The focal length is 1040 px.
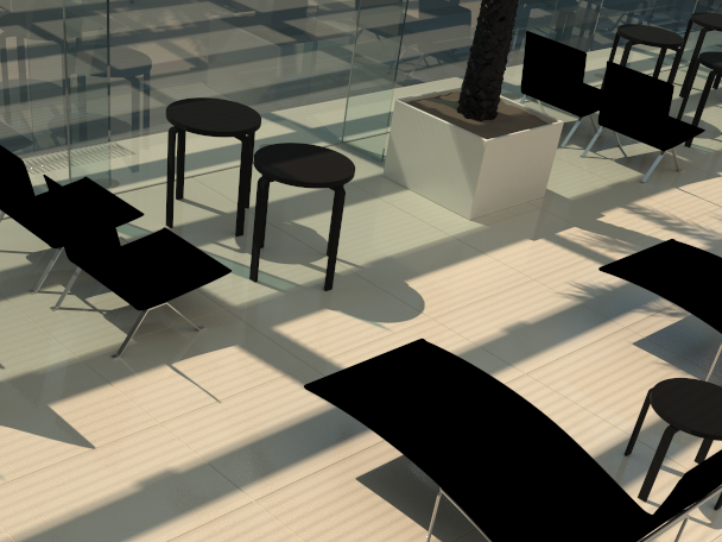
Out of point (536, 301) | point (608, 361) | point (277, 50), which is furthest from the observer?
point (277, 50)

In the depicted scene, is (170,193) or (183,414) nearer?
(183,414)

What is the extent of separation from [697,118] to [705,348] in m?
4.30

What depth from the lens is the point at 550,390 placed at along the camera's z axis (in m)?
6.57

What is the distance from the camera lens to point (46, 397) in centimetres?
573

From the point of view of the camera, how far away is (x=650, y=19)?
1287 centimetres

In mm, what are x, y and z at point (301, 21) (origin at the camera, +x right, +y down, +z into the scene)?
(-497, -1934, 9024)

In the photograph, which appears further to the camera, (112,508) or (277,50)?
(277,50)

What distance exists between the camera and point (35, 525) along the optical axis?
4764 millimetres

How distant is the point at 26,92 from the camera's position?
7.43 meters

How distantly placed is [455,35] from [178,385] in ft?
18.4

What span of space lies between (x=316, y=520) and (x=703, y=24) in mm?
9163

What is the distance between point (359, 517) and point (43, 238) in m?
2.91

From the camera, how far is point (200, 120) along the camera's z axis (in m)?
7.67

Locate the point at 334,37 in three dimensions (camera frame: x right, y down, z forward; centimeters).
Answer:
(-24, -188, 936)

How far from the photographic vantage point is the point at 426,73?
10.4 metres

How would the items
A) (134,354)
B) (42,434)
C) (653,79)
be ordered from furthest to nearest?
(653,79), (134,354), (42,434)

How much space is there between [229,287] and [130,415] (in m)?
1.69

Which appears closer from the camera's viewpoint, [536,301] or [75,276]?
[75,276]

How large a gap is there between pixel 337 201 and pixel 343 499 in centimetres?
239

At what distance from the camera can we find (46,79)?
7.51 m

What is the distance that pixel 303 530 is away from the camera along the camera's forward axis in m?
5.01

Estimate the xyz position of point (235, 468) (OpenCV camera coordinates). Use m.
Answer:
(-0.66, 1.02, 5.39)
